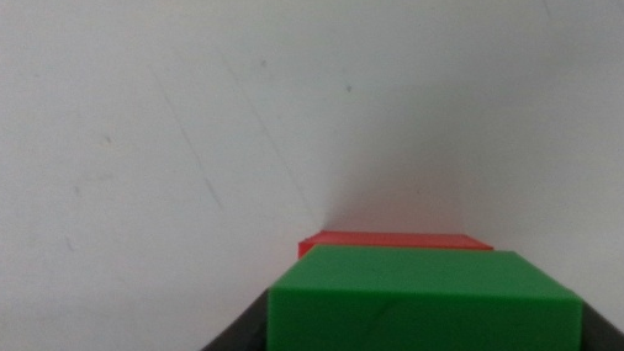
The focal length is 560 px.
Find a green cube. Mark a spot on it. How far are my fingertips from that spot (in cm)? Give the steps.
Where the fingertips would meet: pixel (412, 335), depth: about 11.9 cm
Green cube: pixel (421, 329), depth: about 9.4 cm
Forward = object depth - fingertip depth = 9.4 - 11.9 = -2.5 cm
Right of the fingertips: about 0.0 cm
Down from the fingertips: about -0.8 cm
Distance = sqrt(forward^2 + right^2 + down^2) = sqrt((-2.5)^2 + 0.0^2 + (-0.8)^2) = 2.6 cm
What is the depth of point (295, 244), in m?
0.19
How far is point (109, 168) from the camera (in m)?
0.18
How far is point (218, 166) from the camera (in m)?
0.19
